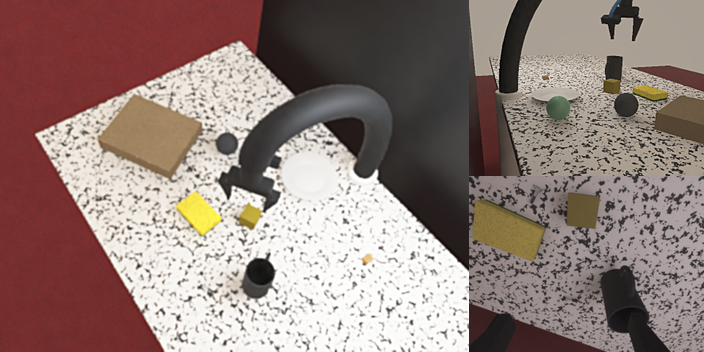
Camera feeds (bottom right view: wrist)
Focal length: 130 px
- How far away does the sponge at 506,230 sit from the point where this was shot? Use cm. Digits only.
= 23.2
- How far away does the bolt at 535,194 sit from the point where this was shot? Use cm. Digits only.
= 22.2
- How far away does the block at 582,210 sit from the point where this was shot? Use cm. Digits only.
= 20.0
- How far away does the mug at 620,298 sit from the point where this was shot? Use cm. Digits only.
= 22.6
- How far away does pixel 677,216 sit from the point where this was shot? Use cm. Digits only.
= 25.2
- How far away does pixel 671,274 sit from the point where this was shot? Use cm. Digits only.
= 31.9
